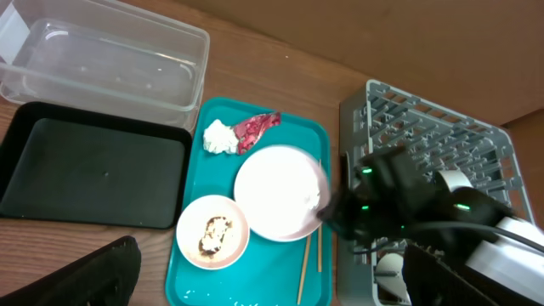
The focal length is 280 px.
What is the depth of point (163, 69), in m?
0.578
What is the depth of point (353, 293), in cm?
50.1
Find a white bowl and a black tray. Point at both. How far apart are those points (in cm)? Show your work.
White bowl: pixel (282, 183), depth ≈ 58.2 cm
Black tray: pixel (93, 165), depth ≈ 46.8 cm
Difference across the image ≈ 32.9 cm
Depth difference = 58.2 − 46.8 = 11.4 cm
Distance = √(difference across the image² + depth difference²) = √(32.9² + 11.4²) = 34.8 cm
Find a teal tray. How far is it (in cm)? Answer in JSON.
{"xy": [257, 283], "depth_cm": 49.5}
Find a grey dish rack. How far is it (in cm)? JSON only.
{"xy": [389, 118], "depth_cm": 73.4}
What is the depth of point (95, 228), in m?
0.438
